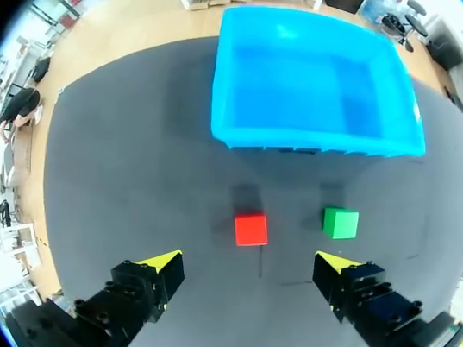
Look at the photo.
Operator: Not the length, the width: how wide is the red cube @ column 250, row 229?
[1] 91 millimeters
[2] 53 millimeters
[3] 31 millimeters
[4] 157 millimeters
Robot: [3] 31 millimeters
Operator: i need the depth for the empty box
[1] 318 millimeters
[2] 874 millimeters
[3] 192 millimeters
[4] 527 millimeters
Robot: [3] 192 millimeters
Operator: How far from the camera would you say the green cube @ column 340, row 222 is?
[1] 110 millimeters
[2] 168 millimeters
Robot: [2] 168 millimeters
